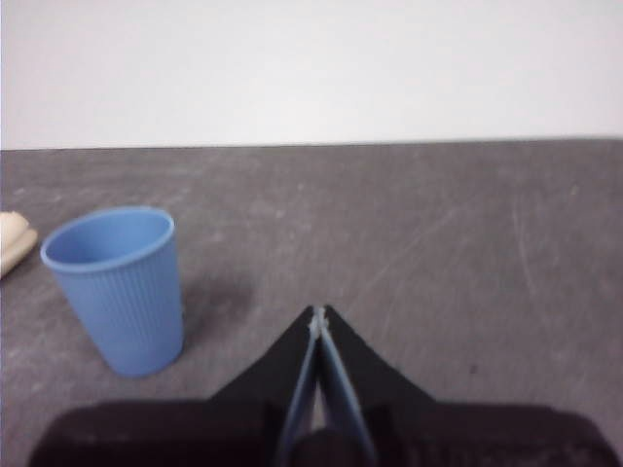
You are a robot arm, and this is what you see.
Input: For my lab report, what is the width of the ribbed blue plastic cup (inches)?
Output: 2.9in
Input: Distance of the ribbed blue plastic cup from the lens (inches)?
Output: 10.3in
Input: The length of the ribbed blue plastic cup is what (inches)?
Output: 4.6in
